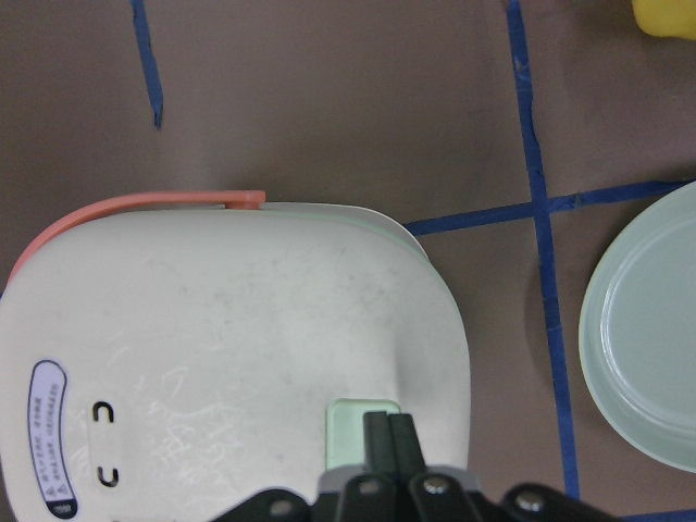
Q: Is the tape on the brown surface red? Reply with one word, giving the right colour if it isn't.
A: Blue
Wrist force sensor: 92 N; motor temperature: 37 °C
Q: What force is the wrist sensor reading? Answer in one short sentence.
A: The wrist force sensor reads 92 N.
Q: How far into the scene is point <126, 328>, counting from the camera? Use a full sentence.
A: Seen from the camera, point <126, 328> lies at a depth of 17.5 cm.
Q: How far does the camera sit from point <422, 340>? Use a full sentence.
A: In camera coordinates, point <422, 340> has a depth of 17.3 cm.
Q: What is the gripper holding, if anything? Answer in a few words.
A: Nothing that can be seen
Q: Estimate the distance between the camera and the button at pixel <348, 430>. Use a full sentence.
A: Along the camera's viewing axis, the button at pixel <348, 430> is 17.4 cm out.
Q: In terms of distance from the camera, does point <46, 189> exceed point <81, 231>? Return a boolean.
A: True
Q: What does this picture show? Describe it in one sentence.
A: A black gripper is over a rounded white object with a pinkish handle and a pale green button, on a brown surface marked with strips of tape, with part of a pale plate at the right and a bit of something yellow in the top corner.
